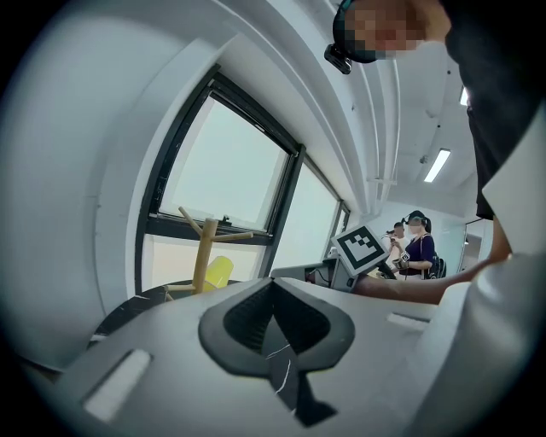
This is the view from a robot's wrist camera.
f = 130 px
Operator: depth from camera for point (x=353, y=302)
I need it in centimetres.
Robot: 6.0 cm.
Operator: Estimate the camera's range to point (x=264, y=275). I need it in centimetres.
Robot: 105.6 cm.
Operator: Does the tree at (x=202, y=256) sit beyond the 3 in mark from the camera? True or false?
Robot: True.
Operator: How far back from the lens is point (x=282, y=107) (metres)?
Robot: 0.720 m.
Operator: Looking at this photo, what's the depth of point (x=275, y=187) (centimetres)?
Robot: 106.9 cm.
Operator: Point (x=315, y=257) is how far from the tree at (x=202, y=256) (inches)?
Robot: 86.0 in.
